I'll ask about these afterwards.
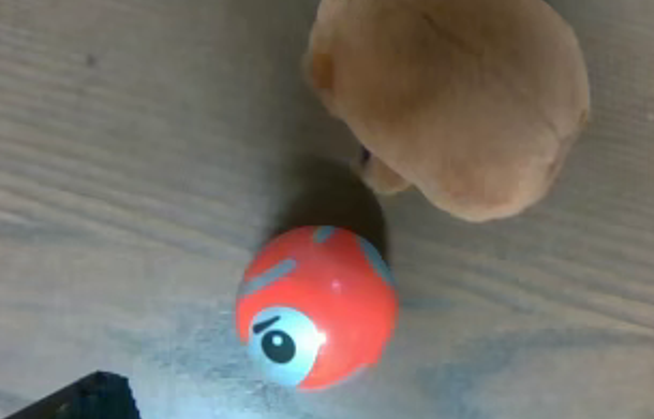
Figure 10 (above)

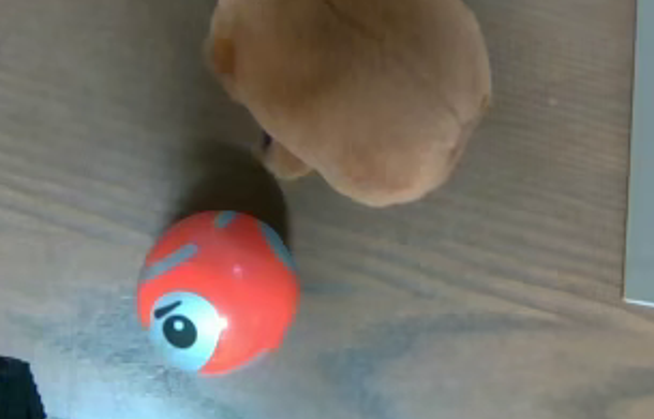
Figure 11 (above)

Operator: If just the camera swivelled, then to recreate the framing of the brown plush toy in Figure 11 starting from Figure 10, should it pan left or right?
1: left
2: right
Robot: 2
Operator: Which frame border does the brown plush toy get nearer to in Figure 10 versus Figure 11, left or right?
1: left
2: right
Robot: 2
